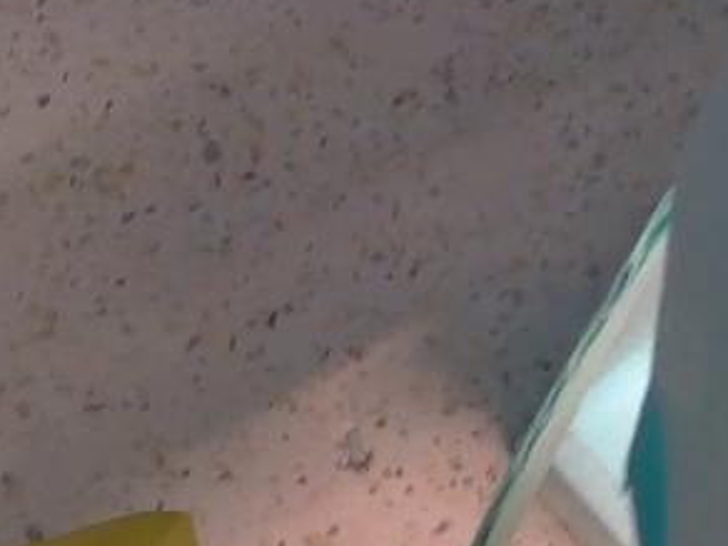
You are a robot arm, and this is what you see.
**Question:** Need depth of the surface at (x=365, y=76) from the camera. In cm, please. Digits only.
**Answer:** 21.8

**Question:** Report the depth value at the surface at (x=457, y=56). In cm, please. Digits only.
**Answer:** 21.9

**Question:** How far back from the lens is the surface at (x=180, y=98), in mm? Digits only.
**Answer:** 216

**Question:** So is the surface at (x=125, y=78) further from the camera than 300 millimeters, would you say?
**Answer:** No.

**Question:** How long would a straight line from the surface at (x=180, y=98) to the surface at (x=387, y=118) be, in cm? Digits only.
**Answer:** 4.6

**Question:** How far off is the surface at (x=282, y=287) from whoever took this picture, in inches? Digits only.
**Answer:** 8.2

